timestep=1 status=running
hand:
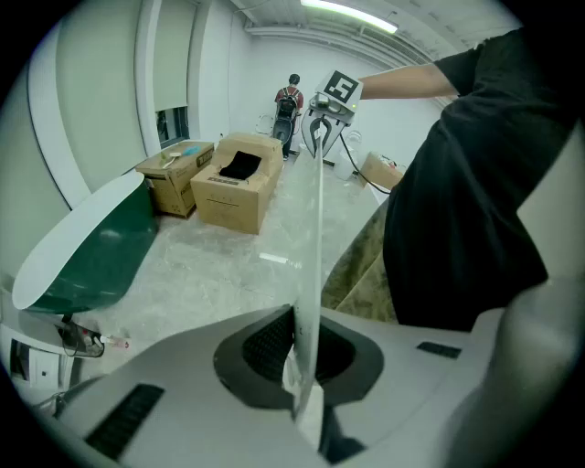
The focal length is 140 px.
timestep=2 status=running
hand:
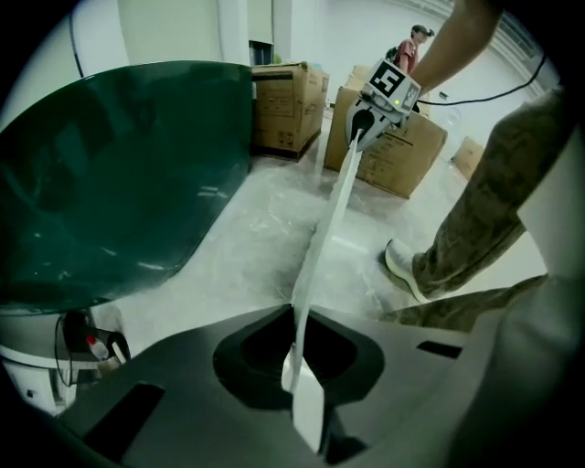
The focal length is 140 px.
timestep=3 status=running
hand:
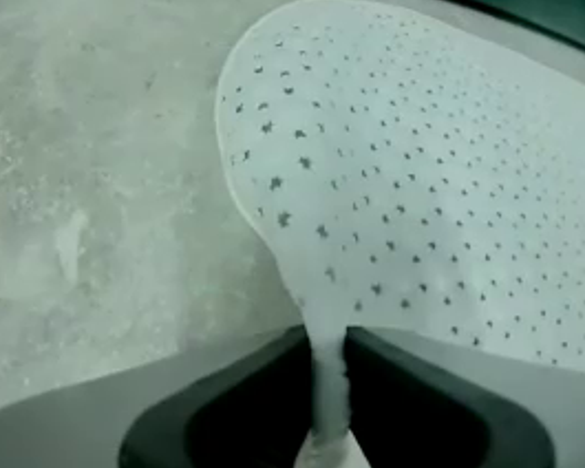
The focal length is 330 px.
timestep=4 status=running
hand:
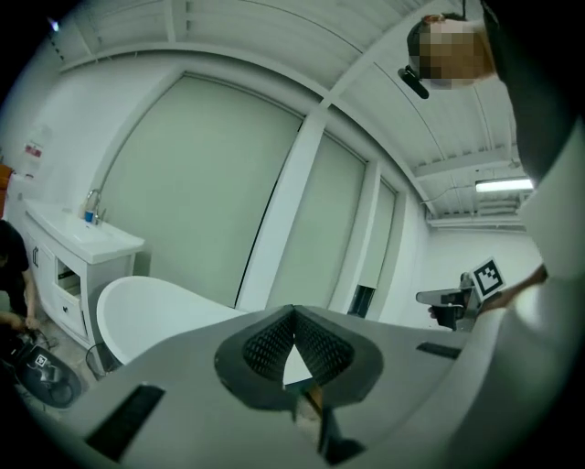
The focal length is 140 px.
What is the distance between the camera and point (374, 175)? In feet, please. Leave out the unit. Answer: 5.1
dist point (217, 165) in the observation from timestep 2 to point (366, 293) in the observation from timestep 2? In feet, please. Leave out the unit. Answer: 2.3
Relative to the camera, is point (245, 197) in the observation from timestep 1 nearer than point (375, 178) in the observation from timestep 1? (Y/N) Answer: Y
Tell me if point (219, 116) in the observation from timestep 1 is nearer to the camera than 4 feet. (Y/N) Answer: N
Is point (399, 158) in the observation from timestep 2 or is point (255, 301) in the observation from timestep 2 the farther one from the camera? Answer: point (399, 158) in the observation from timestep 2
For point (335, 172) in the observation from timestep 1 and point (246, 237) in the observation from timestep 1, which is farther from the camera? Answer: point (335, 172) in the observation from timestep 1
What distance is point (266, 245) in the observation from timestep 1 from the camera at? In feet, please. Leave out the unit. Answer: 4.0
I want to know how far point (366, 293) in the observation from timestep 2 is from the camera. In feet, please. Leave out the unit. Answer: 1.4
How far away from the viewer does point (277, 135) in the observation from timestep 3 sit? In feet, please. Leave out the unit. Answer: 0.5
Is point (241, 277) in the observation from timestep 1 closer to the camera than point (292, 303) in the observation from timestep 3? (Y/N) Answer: N
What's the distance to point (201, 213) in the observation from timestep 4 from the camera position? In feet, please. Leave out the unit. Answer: 3.2
